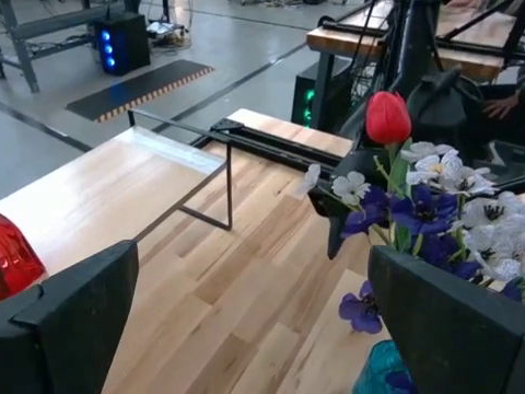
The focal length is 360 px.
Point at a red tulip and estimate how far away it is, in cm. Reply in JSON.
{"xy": [388, 122], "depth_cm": 30.3}
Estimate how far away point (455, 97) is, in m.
0.41
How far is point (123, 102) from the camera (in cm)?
303.8
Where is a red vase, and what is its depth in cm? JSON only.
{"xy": [1, 264], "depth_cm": 32.8}
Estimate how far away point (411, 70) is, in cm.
49.1
